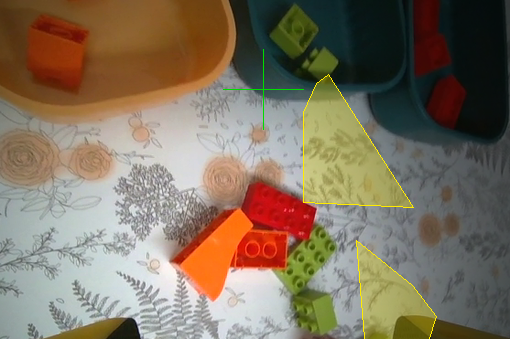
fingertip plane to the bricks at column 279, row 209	0.204 m
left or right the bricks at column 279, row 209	Right
